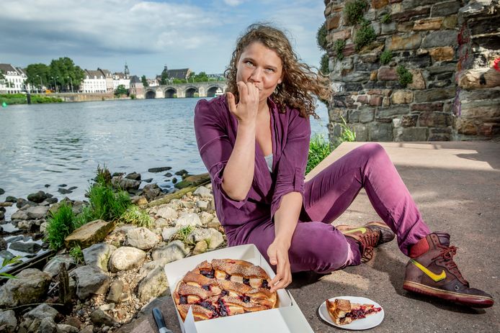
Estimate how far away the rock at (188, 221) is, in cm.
466.6
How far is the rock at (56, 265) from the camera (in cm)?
419.9
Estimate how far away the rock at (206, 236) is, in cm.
408.4
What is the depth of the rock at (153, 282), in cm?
318.8
